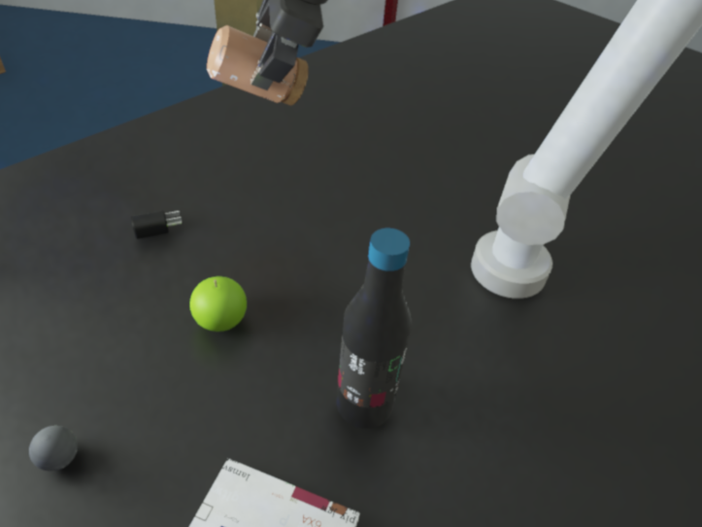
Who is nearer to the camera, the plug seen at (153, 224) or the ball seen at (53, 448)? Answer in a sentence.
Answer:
Checking the plug seen at (153, 224) against the ball seen at (53, 448), the one with less depth is the ball.
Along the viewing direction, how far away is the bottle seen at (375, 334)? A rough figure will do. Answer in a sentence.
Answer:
The bottle seen at (375, 334) lies at roughly 47 centimeters from the camera.
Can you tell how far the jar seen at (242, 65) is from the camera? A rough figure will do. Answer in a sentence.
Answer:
The jar seen at (242, 65) has a depth from the camera of 65 centimeters.
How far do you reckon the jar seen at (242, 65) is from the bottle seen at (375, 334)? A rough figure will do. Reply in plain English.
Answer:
Straight-line distance, the jar seen at (242, 65) to the bottle seen at (375, 334): 36 centimeters.
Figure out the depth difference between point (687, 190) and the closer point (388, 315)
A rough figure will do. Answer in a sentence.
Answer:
Behind point (388, 315), at a greater camera distance, sits point (687, 190), by 44 centimeters.
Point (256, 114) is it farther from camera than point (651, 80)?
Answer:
Yes
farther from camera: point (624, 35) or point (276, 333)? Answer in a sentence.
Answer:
Seen from the camera, of point (624, 35) and point (276, 333) the further one is point (276, 333).
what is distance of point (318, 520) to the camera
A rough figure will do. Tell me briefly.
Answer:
The photo places point (318, 520) at a depth of 49 centimeters.
